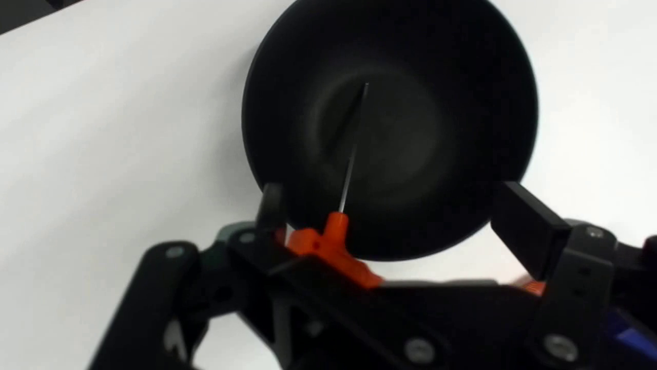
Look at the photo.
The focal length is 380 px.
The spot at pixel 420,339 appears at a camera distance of 6.9 centimeters.
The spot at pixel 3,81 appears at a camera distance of 31.1 centimeters.
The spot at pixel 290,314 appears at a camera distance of 8.9 centimeters.
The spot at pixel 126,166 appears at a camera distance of 29.7 centimeters.
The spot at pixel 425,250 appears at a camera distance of 24.4 centimeters.
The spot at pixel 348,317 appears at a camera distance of 7.4 centimeters.
